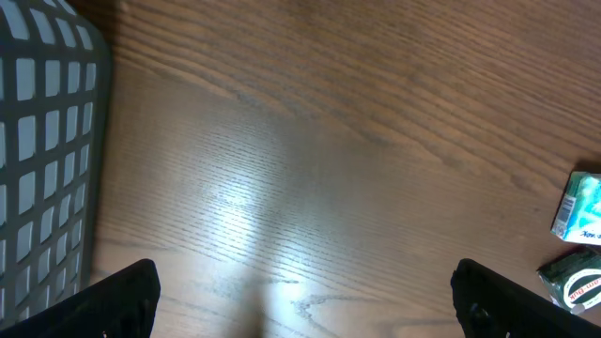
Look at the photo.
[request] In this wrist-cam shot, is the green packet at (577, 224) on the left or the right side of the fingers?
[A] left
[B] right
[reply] B
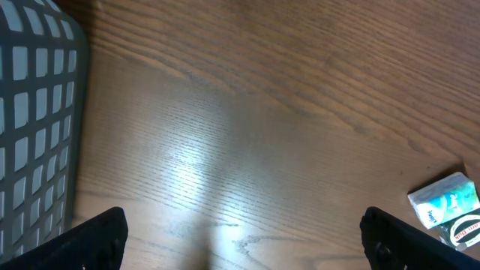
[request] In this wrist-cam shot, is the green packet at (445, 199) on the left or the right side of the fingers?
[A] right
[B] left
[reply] A
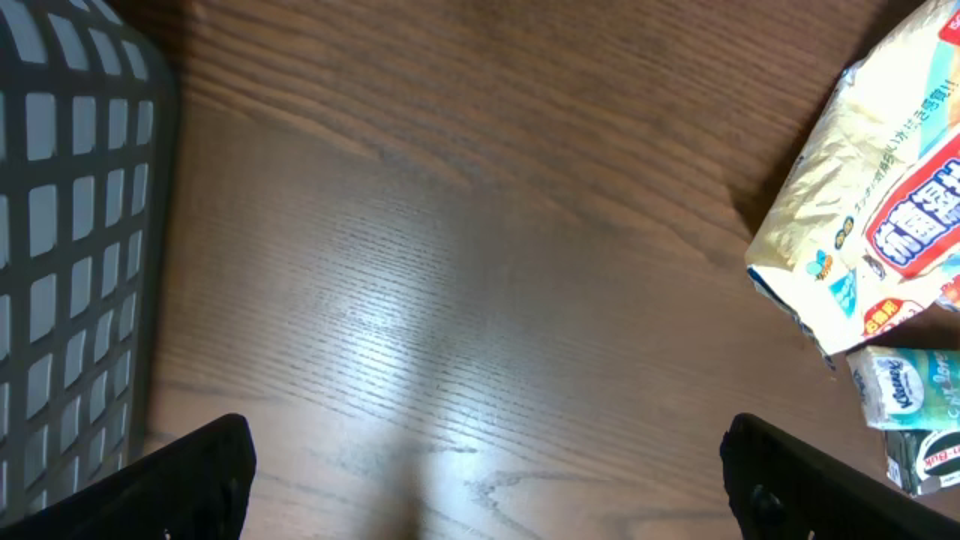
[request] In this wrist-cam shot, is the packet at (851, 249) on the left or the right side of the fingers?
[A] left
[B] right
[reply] B
